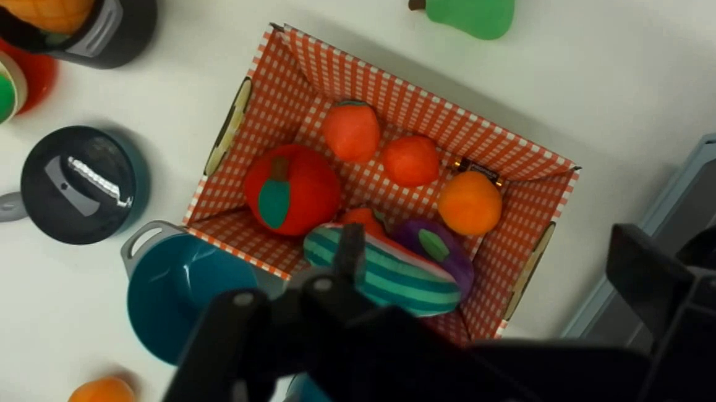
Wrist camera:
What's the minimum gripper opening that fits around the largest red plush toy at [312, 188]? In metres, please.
Best guess: 0.077 m.
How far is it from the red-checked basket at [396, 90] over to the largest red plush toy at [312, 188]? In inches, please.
It's about 4.1 in.
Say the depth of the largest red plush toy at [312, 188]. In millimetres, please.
372 mm, roughly.
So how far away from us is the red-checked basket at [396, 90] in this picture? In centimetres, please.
It's 35.8 cm away.
